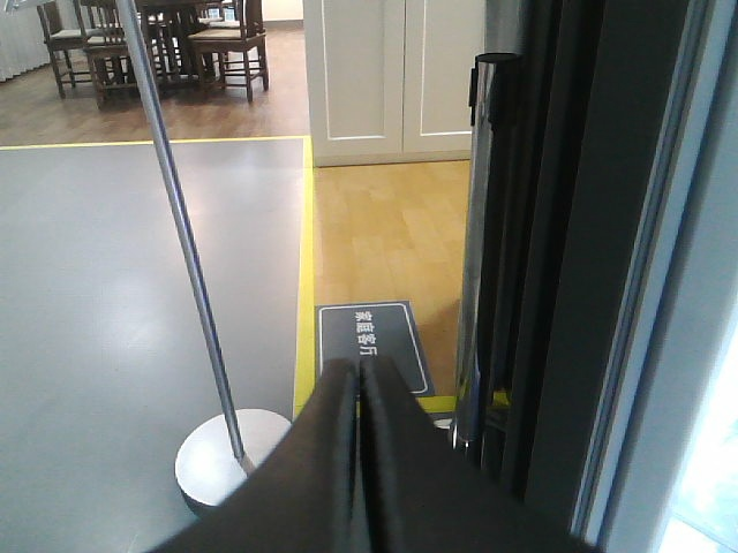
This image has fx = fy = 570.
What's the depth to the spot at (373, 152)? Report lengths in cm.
299.6

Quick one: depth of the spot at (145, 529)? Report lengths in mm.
1088

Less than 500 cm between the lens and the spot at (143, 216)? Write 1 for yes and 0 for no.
1

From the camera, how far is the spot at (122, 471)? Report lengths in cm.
122.0

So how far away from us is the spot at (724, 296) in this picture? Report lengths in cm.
32.0

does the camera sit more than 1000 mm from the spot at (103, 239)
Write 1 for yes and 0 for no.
1

